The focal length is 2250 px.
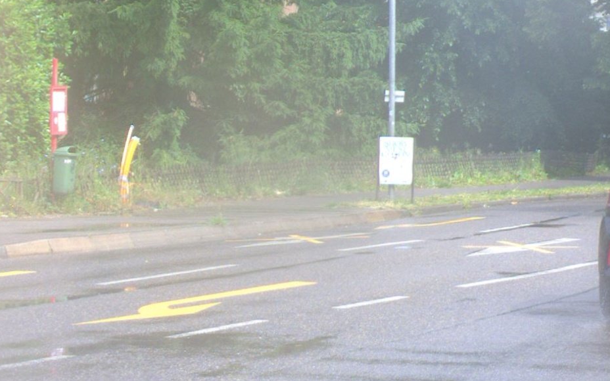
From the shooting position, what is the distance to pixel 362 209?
1531 inches

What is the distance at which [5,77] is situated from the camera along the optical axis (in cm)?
4396

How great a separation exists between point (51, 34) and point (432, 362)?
30.5m

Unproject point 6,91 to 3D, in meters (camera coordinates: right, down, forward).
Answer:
(-5.80, -1.92, 43.87)

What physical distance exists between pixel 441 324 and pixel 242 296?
2.86 m

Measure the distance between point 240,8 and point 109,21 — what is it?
276cm

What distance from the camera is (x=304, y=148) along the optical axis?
47854 millimetres

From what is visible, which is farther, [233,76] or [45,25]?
[233,76]

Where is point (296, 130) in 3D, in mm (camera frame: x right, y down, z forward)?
(-198, -1293, 48787)

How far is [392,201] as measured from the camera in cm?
4037

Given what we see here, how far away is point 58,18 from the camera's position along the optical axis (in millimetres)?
45231

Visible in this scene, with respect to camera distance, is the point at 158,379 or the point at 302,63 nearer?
the point at 158,379

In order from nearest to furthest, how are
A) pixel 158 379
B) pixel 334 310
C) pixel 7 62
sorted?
pixel 158 379, pixel 334 310, pixel 7 62

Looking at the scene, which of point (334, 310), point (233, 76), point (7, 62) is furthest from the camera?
point (233, 76)

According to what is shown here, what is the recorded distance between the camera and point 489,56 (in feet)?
226

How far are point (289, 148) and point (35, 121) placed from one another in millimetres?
6362

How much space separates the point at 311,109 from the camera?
160ft

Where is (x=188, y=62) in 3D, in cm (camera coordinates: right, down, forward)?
(-241, -263, 4660)

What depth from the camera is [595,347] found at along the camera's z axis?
671 inches

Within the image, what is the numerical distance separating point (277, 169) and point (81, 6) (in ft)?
19.4

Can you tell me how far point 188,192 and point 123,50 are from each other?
30.1ft

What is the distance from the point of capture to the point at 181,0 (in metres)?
45.1
